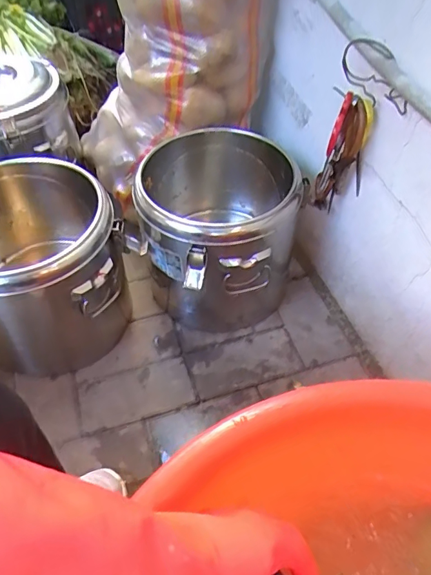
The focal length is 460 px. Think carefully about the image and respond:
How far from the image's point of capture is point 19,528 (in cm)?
23.8

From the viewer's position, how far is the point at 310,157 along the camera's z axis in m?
0.925

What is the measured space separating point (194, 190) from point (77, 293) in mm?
371

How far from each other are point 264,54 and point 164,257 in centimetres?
43.9

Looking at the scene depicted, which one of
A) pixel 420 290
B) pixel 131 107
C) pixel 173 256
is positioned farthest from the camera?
pixel 131 107

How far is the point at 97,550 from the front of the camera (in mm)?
262

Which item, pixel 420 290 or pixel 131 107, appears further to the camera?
pixel 131 107

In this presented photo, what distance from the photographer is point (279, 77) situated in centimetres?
91.0

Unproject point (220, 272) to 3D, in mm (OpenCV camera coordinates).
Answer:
(9, -25, 761)

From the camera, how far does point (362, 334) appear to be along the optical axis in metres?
0.866

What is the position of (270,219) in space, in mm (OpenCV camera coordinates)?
(84, -104, 705)

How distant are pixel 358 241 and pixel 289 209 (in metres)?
0.154

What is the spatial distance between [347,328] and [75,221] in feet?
1.902

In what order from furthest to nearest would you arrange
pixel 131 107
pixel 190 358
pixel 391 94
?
pixel 131 107 > pixel 190 358 > pixel 391 94

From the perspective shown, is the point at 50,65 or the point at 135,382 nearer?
the point at 135,382

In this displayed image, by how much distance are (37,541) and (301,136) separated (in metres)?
0.839

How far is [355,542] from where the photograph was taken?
48.7cm

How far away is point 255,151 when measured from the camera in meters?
0.866

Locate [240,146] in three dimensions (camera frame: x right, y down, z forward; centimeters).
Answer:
(4.7, -26.3, 86.4)

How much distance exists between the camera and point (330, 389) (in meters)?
0.456

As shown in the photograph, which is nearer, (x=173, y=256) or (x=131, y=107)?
(x=173, y=256)

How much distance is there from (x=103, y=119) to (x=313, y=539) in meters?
0.875

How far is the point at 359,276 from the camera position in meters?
0.823
